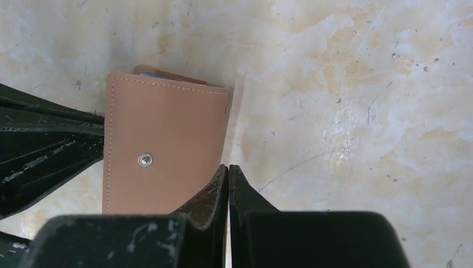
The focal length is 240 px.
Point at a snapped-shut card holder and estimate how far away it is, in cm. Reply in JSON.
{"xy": [166, 114], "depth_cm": 15.2}
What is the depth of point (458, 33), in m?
0.14
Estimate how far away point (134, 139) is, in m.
0.15
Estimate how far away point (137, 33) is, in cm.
18.1
